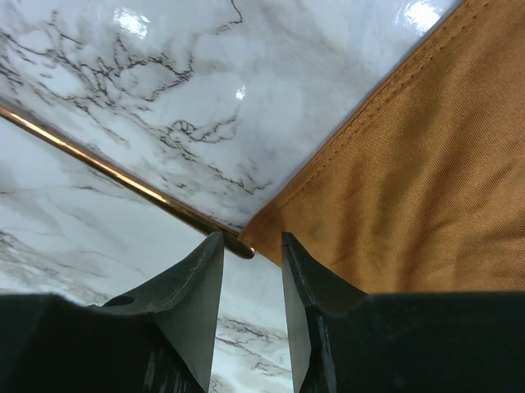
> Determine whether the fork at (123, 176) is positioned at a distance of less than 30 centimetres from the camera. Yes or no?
yes
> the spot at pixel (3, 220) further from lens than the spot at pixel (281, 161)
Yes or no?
yes
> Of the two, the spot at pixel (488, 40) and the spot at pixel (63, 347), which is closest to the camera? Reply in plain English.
Of the spot at pixel (63, 347) and the spot at pixel (488, 40), the one nearer the lens is the spot at pixel (63, 347).
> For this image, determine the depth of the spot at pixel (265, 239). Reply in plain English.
The spot at pixel (265, 239) appears at a camera distance of 16.0 centimetres.
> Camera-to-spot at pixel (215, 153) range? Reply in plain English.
Measured from the camera, the spot at pixel (215, 153) is 14.0 centimetres away.
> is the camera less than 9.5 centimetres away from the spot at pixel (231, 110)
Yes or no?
no
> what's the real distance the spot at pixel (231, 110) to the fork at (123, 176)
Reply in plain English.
The real-world distance between the spot at pixel (231, 110) and the fork at (123, 176) is approximately 6.5 centimetres.
